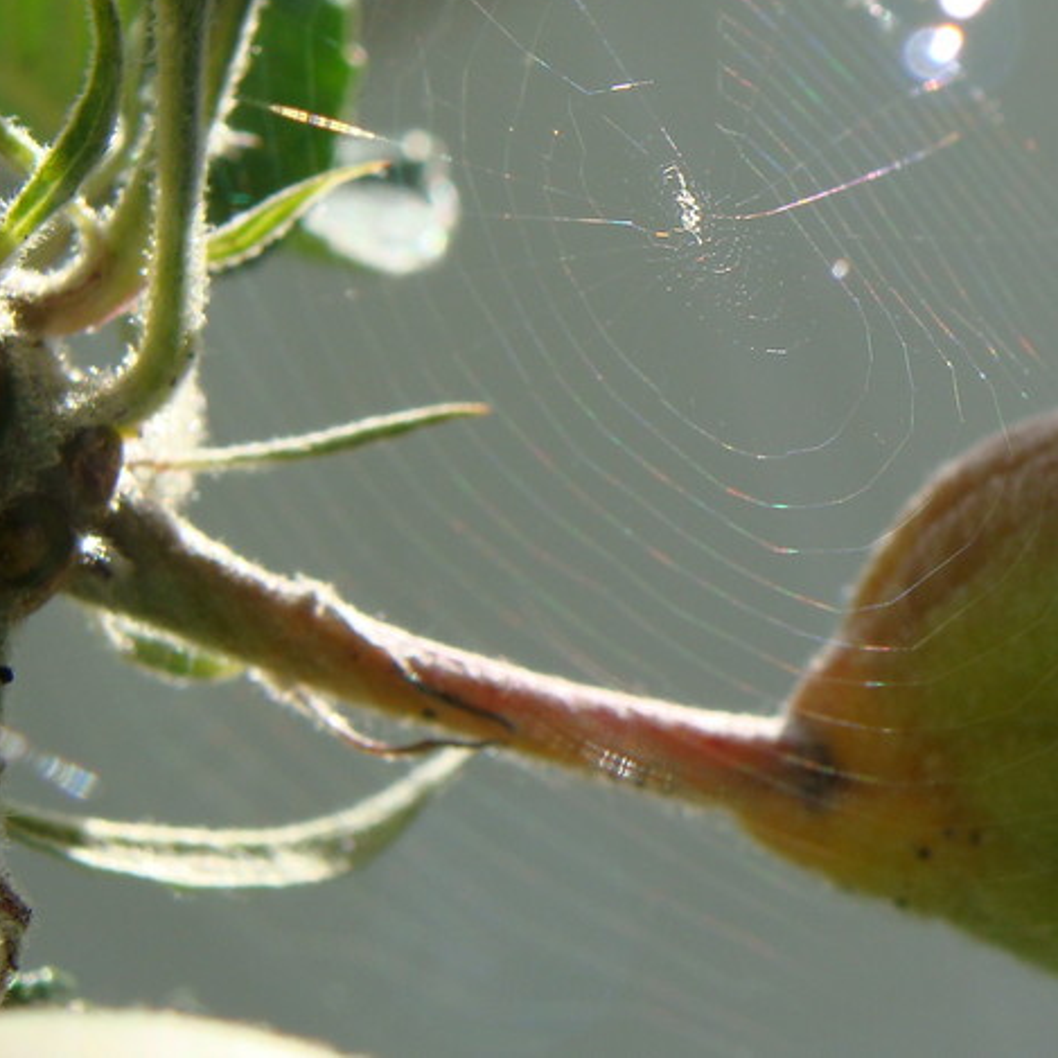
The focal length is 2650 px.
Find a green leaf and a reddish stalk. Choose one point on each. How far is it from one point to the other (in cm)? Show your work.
Green leaf: at (240, 844), depth ~ 8.3 cm
Reddish stalk: at (434, 675), depth ~ 8.0 cm
Difference across the image ~ 0.9 cm
Depth difference = 8.3 - 8.0 = 0.3 cm
Straight-line distance = sqrt(difference across the image**2 + depth difference**2) = sqrt(0.9**2 + 0.3**2) = 0.9 cm
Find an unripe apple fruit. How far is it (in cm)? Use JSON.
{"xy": [1043, 691], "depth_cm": 8.3}
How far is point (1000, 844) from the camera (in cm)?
8.5
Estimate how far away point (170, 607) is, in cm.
7.5
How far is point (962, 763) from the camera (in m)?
0.085
